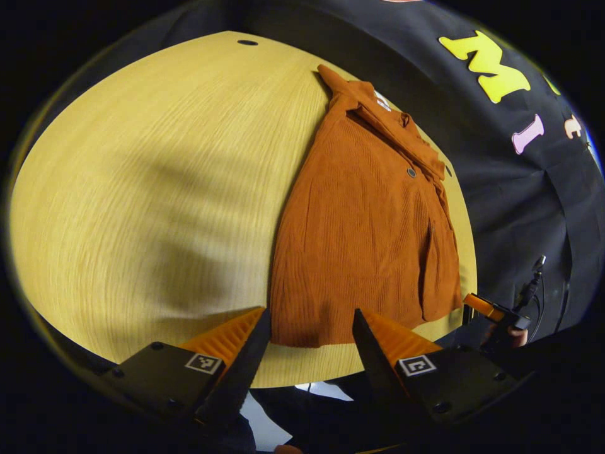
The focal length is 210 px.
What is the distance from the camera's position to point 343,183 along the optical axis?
0.645ft

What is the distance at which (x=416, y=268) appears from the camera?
0.23 meters

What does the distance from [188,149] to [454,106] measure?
83.1cm

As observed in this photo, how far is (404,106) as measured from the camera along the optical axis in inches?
21.58

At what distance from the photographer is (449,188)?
21.45 inches

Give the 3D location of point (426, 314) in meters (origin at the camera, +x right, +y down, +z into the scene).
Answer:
(0.167, 0.137, 0.213)

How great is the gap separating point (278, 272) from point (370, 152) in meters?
0.22

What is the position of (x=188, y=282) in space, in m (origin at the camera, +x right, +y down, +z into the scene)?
(-0.066, 0.036, 0.099)

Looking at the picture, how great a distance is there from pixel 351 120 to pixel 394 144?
0.322 feet

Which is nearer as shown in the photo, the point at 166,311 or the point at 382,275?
the point at 166,311

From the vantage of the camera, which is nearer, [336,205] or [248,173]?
[248,173]

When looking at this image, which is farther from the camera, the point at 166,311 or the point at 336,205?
the point at 336,205

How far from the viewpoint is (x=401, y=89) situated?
47.2 centimetres

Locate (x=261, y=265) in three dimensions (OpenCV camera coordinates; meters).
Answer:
(-0.028, 0.029, 0.130)

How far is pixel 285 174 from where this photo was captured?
0.16 m

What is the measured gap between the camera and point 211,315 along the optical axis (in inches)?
3.96

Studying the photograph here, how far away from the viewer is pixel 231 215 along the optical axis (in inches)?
5.03

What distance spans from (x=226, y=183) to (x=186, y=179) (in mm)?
29

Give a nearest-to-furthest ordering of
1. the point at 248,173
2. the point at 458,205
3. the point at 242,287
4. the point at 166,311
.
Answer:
the point at 166,311
the point at 242,287
the point at 248,173
the point at 458,205

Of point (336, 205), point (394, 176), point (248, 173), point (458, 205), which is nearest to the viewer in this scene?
point (248, 173)

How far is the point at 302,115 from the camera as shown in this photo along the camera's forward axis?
0.21 metres

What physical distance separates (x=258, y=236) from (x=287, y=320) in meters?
0.07
